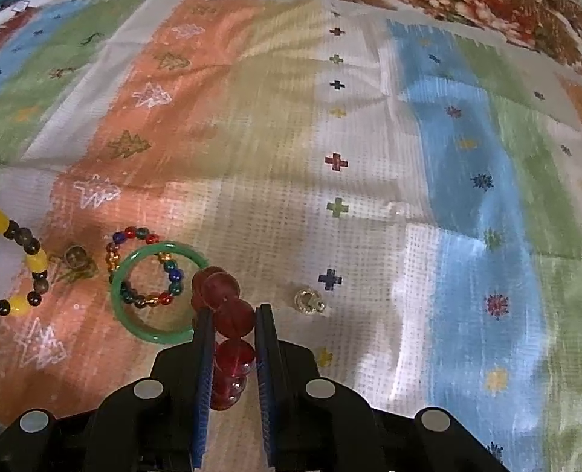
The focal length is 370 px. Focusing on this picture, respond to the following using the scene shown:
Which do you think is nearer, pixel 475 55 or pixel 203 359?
pixel 203 359

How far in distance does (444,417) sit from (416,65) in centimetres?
45.9

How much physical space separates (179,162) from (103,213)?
0.257 feet

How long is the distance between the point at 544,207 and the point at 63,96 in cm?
53.8

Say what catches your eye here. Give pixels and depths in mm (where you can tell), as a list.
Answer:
- red bead bracelet [232, 316]
- multicoloured bead bracelet [145, 268]
- small gold ring [309, 302]
- green bangle [136, 327]
- small bronze trinket [75, 257]: 251 mm
- striped cloth [362, 138]: 337 mm

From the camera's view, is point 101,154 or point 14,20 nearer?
point 101,154

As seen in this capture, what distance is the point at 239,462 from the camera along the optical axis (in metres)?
0.19

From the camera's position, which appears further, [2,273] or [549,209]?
[549,209]

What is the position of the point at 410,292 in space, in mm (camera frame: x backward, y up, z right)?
(-258, -40, 87)

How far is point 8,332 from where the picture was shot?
0.669 feet

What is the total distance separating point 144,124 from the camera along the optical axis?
1.080ft

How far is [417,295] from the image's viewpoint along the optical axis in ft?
0.85

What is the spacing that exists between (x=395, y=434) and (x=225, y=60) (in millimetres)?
415

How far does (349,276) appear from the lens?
0.867ft

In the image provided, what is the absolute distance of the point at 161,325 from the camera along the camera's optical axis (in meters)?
0.24

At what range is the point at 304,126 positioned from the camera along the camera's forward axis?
33.7cm

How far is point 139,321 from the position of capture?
0.772ft

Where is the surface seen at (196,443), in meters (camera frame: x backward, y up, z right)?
(-0.069, -0.045, -0.019)
